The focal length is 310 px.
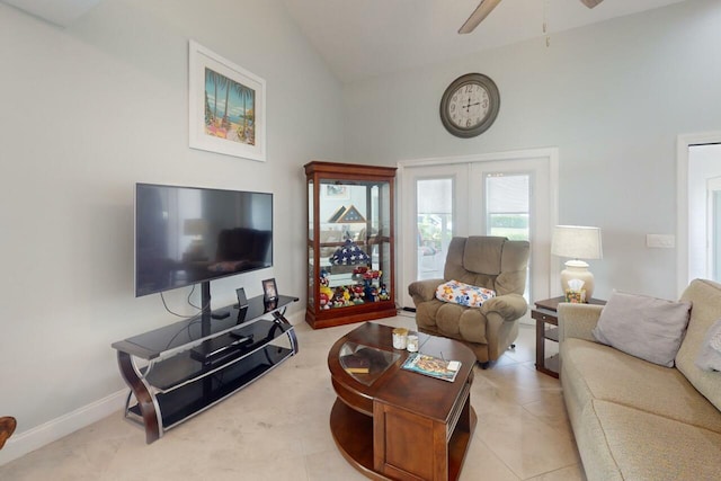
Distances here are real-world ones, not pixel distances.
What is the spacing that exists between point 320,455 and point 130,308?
5.16 feet

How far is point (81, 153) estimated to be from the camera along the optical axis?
1827mm

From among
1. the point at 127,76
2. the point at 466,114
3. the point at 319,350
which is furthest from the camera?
the point at 466,114

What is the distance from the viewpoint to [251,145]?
2.99 metres

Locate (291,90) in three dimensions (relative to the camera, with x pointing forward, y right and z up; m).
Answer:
(3.51, -0.78, 1.70)

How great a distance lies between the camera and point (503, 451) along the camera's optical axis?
163 centimetres

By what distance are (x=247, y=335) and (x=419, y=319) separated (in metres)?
1.47

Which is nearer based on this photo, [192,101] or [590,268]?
[192,101]

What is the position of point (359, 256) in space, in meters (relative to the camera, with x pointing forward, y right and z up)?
(3.84, -0.01, -0.20)

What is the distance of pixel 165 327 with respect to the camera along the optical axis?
2.15 metres

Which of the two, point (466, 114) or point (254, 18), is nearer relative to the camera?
point (254, 18)

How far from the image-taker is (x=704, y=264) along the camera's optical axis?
3.49 metres

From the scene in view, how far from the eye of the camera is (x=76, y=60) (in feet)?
5.88

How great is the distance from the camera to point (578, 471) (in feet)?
4.88

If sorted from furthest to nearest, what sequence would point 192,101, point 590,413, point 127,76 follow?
point 192,101, point 127,76, point 590,413

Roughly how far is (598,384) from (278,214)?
9.66ft

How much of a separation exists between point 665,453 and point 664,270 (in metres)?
2.55

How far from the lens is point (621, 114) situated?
9.61 feet

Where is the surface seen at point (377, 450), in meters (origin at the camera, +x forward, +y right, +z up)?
(1.42, 0.08, -0.96)

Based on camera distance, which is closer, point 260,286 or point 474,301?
point 474,301

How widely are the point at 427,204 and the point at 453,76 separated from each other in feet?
5.05

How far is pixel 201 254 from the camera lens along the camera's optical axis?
2.22 metres

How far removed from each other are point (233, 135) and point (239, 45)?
84cm
